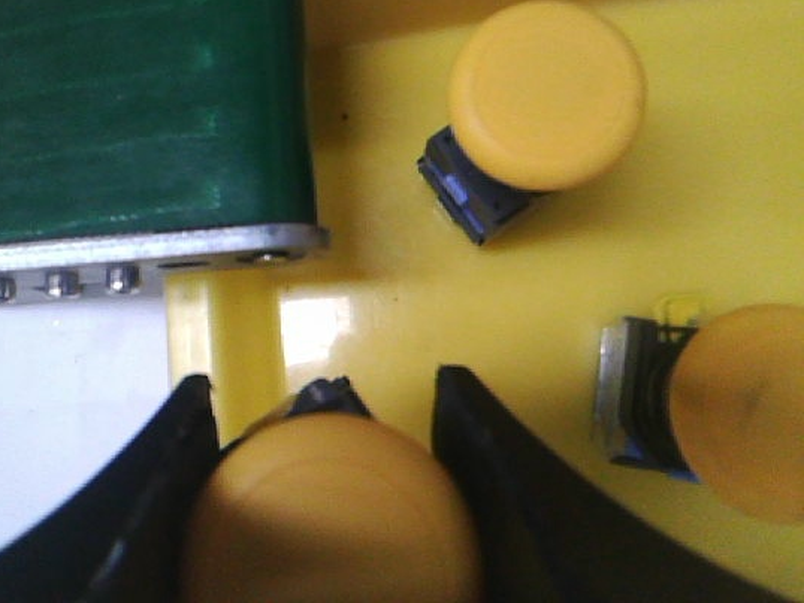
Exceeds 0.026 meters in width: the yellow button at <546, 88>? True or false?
True
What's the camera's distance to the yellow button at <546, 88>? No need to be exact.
Depth: 0.14 meters.
